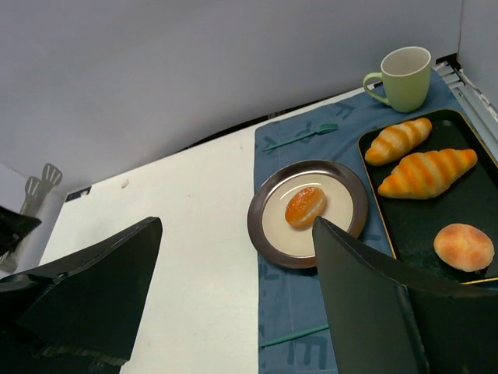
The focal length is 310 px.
How big is the gap between the gripper tips and the black tray at (436, 212)? Roughly is fine. Spell it out. Forty-four centimetres
How big is the gap between the gripper tips and the paler round bun at (464, 246)? Roughly is fine. Spell it out. Thirty-nine centimetres
